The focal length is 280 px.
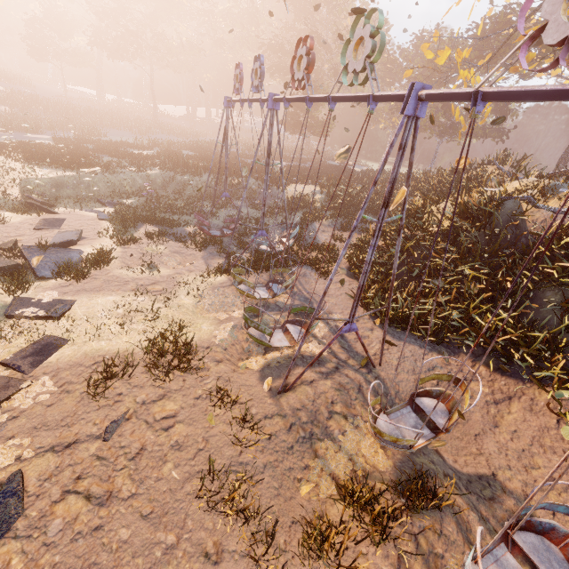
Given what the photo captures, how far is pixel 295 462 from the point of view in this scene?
5.72 metres

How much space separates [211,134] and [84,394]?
62168mm

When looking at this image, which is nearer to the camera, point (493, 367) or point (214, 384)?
point (214, 384)

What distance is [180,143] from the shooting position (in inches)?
1586

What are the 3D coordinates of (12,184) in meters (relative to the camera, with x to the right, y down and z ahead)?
(-14.51, -5.34, 15.20)

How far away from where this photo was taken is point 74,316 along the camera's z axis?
26.3 feet

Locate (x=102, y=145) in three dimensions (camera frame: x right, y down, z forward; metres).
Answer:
(-18.99, -14.53, 29.72)

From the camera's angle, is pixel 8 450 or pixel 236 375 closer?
pixel 8 450

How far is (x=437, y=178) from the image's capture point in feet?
68.9

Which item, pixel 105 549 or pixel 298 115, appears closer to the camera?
pixel 105 549

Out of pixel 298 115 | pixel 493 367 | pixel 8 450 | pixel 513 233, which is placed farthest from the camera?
pixel 298 115

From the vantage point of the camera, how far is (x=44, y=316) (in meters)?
7.77

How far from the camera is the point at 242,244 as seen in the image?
14.8m

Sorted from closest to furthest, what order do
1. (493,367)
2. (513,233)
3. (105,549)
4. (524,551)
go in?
(105,549) < (524,551) < (493,367) < (513,233)

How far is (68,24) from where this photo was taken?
4866 cm

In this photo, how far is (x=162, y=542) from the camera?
4.14m

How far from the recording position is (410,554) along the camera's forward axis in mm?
4430

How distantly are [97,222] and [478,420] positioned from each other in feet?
56.5

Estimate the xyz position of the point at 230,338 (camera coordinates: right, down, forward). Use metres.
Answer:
(-1.57, 1.57, 8.29)

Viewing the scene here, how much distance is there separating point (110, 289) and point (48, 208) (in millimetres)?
8891

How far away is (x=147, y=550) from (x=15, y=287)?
8.55 m

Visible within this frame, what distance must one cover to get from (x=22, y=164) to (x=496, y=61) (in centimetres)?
4345

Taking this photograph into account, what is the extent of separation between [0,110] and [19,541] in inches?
1999
